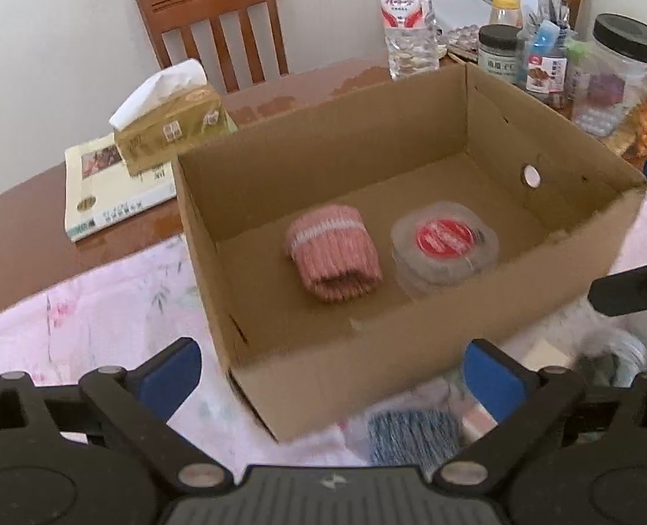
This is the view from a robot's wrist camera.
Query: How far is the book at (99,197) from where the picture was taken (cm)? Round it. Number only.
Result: 47
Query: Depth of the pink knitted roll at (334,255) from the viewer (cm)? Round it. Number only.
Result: 34
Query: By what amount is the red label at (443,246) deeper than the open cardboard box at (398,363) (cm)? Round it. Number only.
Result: 8
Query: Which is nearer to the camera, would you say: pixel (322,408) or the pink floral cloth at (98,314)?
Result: pixel (322,408)
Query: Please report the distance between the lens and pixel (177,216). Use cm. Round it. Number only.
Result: 46
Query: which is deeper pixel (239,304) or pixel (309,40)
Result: pixel (309,40)
